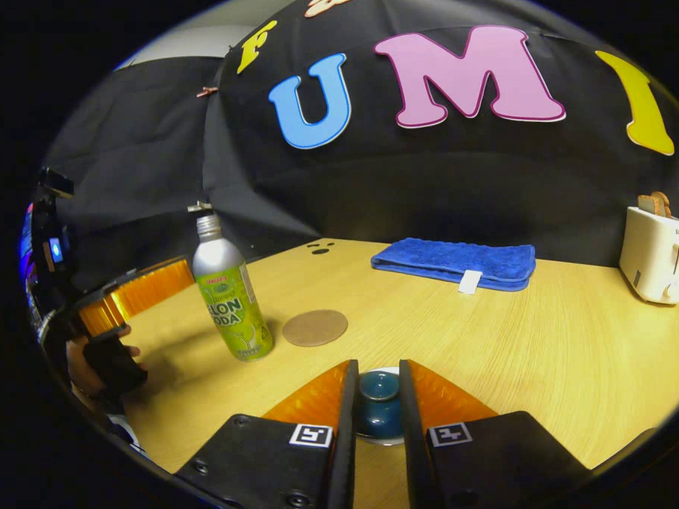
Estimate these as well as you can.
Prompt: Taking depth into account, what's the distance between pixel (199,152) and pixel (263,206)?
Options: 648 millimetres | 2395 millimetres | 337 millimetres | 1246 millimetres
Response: 648 millimetres

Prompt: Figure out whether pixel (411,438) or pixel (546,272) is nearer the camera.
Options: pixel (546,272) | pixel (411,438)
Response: pixel (411,438)

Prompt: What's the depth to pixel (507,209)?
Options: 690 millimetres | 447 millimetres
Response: 447 millimetres

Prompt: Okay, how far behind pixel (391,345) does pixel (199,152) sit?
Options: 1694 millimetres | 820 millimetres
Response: 820 millimetres

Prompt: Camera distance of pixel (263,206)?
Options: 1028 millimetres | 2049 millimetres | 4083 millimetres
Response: 1028 millimetres

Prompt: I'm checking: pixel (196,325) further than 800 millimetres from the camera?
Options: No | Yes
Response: No

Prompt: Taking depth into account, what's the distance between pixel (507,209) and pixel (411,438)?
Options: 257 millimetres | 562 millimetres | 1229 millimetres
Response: 562 millimetres

